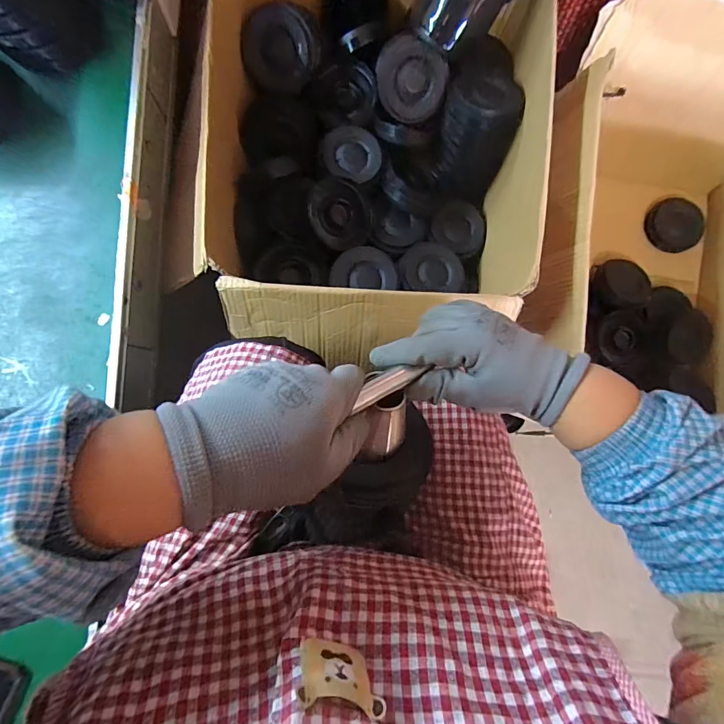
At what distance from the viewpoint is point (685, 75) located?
2.389 ft

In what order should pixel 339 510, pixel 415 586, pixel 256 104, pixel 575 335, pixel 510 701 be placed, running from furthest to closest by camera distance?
pixel 256 104 > pixel 575 335 > pixel 339 510 > pixel 415 586 > pixel 510 701

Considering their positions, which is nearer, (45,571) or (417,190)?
(45,571)

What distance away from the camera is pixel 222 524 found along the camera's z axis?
35.6 centimetres

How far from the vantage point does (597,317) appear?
896 mm

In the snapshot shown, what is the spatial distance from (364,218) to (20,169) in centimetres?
48.6

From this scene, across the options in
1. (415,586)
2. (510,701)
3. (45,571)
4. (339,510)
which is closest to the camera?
(45,571)

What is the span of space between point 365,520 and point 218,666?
0.181m

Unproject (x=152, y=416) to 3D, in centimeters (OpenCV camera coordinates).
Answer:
(-10.1, 2.6, 19.0)

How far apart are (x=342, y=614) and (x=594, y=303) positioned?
906mm

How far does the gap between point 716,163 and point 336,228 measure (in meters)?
0.827

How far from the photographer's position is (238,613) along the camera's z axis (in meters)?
0.242

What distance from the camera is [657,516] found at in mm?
252

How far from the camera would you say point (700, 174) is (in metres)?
0.868

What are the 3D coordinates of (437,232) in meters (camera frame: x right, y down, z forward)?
(0.147, -0.253, 0.765)

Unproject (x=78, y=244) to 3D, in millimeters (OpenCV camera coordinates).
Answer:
(-343, -143, 474)

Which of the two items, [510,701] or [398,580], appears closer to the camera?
[510,701]

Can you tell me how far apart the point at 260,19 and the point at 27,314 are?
58.4 cm

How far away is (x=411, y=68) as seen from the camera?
0.684 meters

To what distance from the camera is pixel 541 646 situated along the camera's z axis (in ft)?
0.715

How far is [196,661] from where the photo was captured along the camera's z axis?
21.1cm

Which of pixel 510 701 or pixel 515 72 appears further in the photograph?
pixel 515 72

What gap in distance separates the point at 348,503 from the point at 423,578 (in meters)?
0.118
